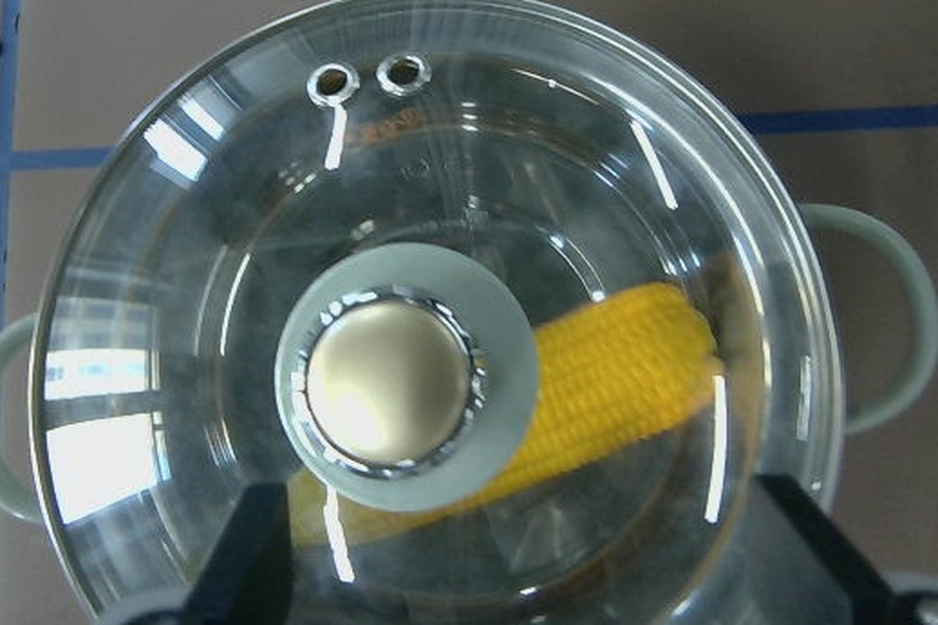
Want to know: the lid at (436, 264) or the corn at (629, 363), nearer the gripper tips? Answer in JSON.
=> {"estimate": "lid"}
